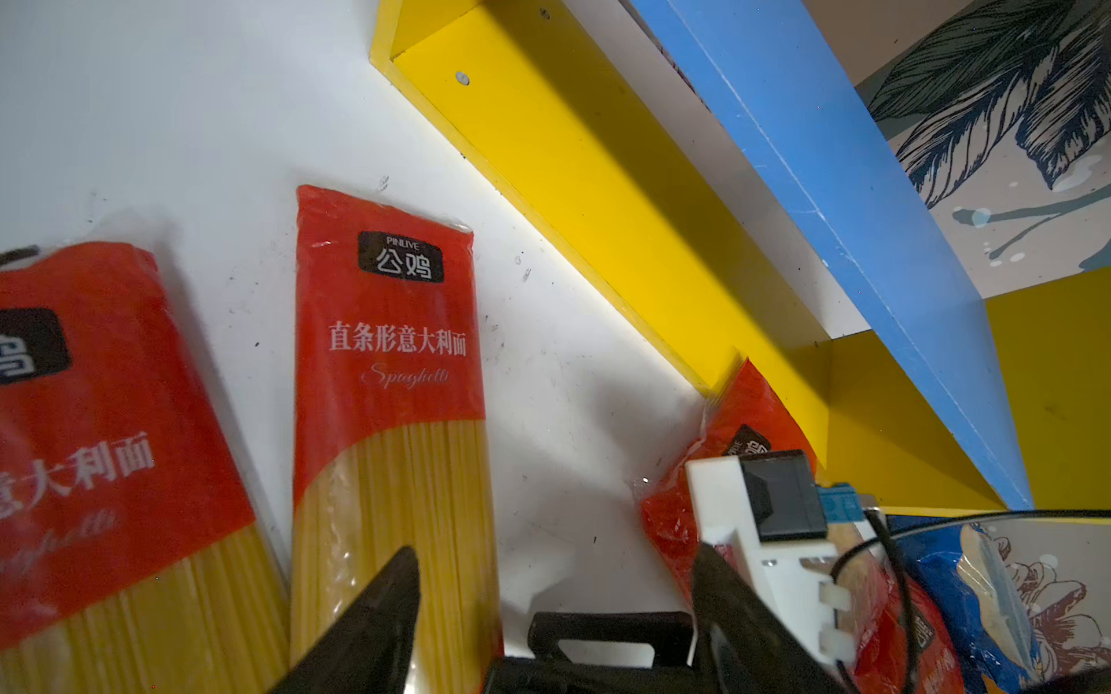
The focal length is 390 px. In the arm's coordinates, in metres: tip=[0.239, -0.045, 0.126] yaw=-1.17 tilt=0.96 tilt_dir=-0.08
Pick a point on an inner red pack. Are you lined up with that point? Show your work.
Inner red pack: at (392, 361)
Spot straight below the gripper: (433, 533)
Error right in the picture: about -0.025 m
Error up in the picture: about 0.066 m
Picture right, in the arm's axes = (cos(yaw), sin(yaw)) = (cos(-1.17), sin(-1.17)) = (0.390, -0.921)
Picture up, in the arm's axes = (-sin(yaw), cos(yaw)) = (0.921, 0.390)
Move = error right * picture right + error up * picture up = -0.025 * (0.390, -0.921) + 0.066 * (0.921, 0.390) = (0.051, 0.049) m
Target = tip + move = (0.239, -0.045) + (0.051, 0.049) = (0.290, 0.004) m
Length of the move = sqrt(0.051^2 + 0.049^2) = 0.071 m
Lined up (within 0.02 m)? 0.071 >= 0.02, so no
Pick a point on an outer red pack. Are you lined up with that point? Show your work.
Outer red pack: at (89, 421)
Spot straight below the gripper: (433, 533)
Error right in the picture: about -0.109 m
Error up in the picture: about 0.035 m
Picture right, in the arm's axes = (cos(yaw), sin(yaw)) = (cos(-1.17), sin(-1.17)) = (0.390, -0.921)
Picture up, in the arm's axes = (-sin(yaw), cos(yaw)) = (0.921, 0.390)
Move = error right * picture right + error up * picture up = -0.109 * (0.390, -0.921) + 0.035 * (0.921, 0.390) = (-0.010, 0.114) m
Target = tip + move = (0.239, -0.045) + (-0.010, 0.114) = (0.229, 0.069) m
Length of the move = sqrt((-0.010)^2 + 0.114^2) = 0.114 m
Lined up (within 0.02 m)? 0.114 >= 0.02, so no
